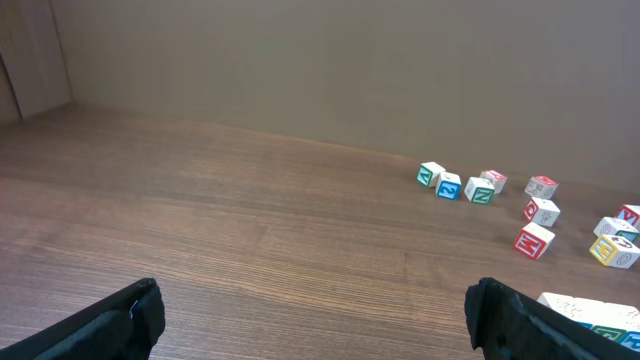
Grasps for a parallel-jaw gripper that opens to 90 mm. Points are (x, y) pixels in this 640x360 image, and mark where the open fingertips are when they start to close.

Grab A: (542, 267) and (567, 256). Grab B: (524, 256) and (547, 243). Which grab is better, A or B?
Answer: B

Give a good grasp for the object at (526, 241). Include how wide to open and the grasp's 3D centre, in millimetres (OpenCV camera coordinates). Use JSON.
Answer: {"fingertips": [[508, 231], [556, 262]], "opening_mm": 64, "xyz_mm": [270, 84, 413]}

